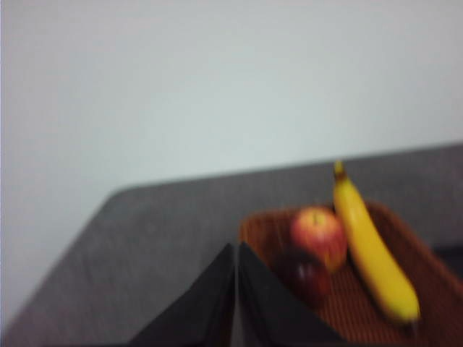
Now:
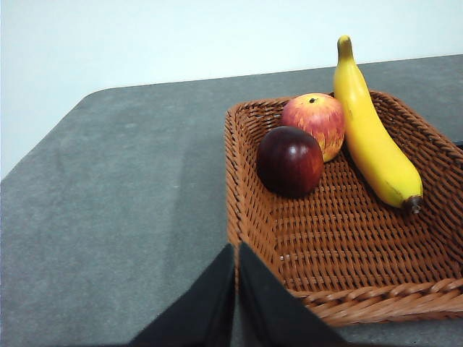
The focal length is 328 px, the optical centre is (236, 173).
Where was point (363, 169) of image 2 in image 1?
[366, 285]
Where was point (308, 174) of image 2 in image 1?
[317, 294]
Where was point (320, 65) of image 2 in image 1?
[321, 158]
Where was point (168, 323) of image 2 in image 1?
on the gripper
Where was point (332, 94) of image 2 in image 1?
[333, 207]
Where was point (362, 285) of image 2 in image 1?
out of view
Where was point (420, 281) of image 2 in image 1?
out of view
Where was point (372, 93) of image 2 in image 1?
[368, 206]
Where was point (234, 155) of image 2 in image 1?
hidden
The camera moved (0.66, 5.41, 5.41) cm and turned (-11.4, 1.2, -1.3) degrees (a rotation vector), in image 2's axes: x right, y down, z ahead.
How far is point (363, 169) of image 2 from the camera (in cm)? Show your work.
Same point in image 1: (366, 285)
Lens distortion: small
Corrected for the turn = (366, 285) rotated by (11.4, -1.2, 1.3) degrees = (351, 218)
Disparity in y = 218 − 169 = 49 px
Pixels from centre = 218 − 173 = 45 px
Depth = (focal length × move down − pixels from centre × move ahead) ÷ disparity = (328 × 5.41 − 45 × 5.41) ÷ 49 = (1774.48 − 243.45) ÷ 49 = 1531.03 ÷ 49 = 31.2 cm
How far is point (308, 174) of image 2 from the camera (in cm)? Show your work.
Same point in image 1: (317, 294)
Lens distortion: small
Corrected for the turn = (317, 294) rotated by (11.4, -1.2, 1.3) degrees = (304, 225)
Disparity in y = 225 − 174 = 51 px
Pixels from centre = 225 − 173 = 52 px
Depth = (focal length × move down − pixels from centre × move ahead) ÷ disparity = (328 × 5.41 − 52 × 5.41) ÷ 51 = (1774.48 − 281.32) ÷ 51 = 1493.16 ÷ 51 = 29.3 cm
